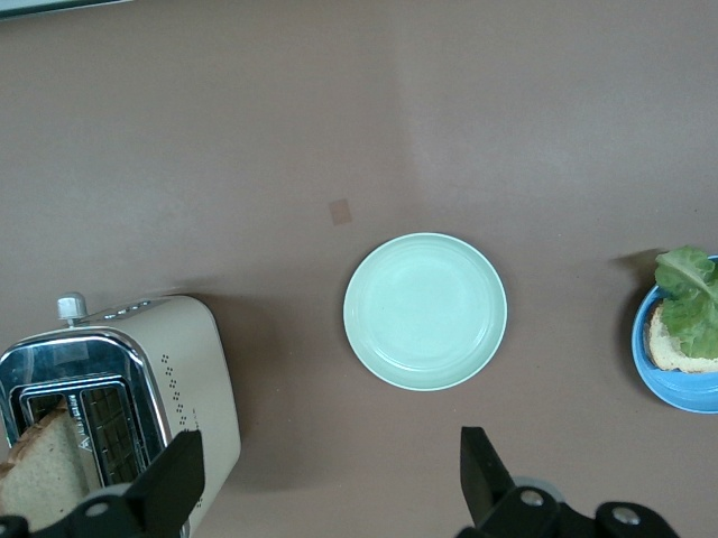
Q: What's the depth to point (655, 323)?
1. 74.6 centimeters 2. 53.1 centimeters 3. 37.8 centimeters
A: 2.
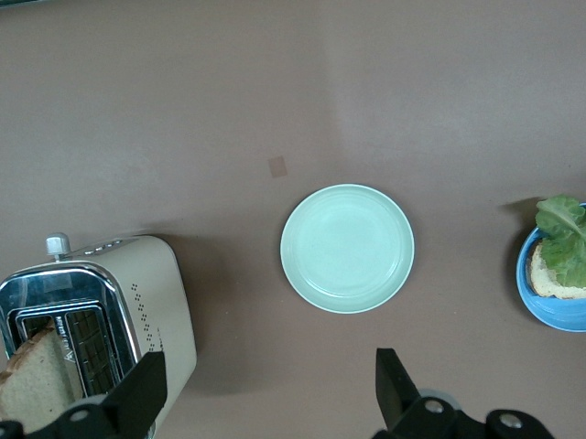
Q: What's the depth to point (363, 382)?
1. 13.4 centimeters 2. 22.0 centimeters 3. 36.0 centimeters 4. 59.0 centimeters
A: 4.
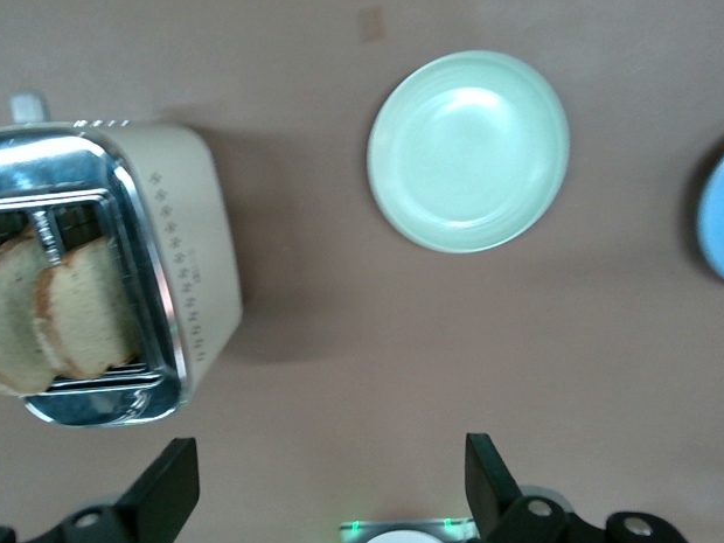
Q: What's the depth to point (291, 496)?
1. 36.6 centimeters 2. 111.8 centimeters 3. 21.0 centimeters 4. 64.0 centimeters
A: 4.
